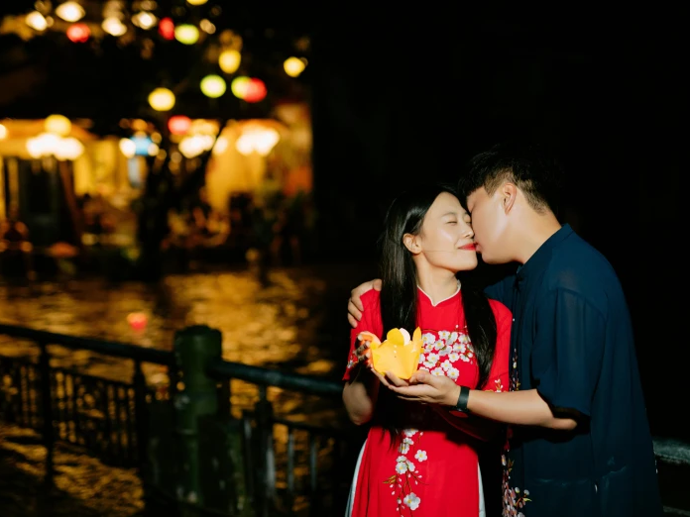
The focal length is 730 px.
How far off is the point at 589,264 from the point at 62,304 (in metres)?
13.6

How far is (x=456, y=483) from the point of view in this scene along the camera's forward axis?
8.97ft

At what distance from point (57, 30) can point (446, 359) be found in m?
16.3

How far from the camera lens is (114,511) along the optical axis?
5493 mm

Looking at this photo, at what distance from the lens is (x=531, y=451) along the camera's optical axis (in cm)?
244

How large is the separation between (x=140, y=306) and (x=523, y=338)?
12.4m

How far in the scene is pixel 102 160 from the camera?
26104 millimetres

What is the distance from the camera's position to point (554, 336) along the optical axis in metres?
2.28

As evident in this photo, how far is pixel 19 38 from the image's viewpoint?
11262 mm

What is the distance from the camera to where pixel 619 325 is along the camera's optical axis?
232 centimetres

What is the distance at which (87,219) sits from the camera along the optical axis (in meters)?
20.5

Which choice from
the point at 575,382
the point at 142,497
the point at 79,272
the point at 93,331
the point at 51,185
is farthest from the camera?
the point at 51,185

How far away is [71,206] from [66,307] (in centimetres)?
760

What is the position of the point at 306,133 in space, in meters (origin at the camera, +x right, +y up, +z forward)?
(-1.21, 3.99, 23.38)

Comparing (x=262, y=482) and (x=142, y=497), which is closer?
(x=262, y=482)

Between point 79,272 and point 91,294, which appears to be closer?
point 91,294

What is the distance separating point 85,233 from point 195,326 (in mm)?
16464

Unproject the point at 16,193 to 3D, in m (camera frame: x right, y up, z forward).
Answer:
(-10.09, 2.00, 22.78)

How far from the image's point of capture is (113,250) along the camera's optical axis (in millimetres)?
17770

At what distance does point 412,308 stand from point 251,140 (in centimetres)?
1967

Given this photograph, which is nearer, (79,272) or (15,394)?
(15,394)

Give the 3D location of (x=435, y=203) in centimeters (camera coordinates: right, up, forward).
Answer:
(34, 21, 276)

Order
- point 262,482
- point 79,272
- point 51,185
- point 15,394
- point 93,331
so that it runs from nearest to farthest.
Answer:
point 262,482
point 15,394
point 93,331
point 79,272
point 51,185
